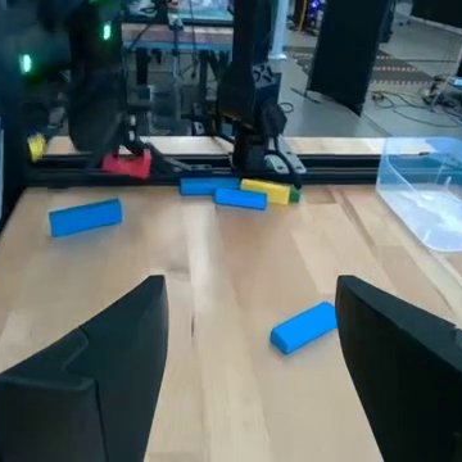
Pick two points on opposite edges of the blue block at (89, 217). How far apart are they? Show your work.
True size: about 8.9 cm
Edges: (50, 225), (120, 211)
Size in pixels = sqrt((120 - 50)^2 + (225 - 211)^2) = 71 px
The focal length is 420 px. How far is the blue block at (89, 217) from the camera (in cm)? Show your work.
Distance from the camera = focal length * true size / size in pixels = 420 * 8.9 / 71 = 52.6 cm
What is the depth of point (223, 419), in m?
0.340
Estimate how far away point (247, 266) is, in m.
0.502
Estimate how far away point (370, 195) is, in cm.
66.0
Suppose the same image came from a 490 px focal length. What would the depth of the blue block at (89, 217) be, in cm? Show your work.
Distance from the camera = focal length * true size / size in pixels = 490 * 8.9 / 71 = 61.4 cm
